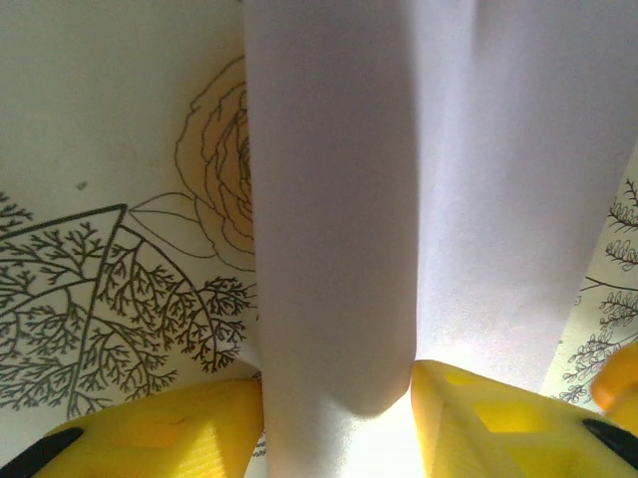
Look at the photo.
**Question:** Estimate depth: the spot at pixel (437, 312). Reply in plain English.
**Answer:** 0.093 metres.

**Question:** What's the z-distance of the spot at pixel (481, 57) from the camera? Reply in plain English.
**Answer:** Estimated at 0.070 metres.

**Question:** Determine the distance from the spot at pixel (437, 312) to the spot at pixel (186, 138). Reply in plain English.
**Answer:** Just about 0.067 metres.

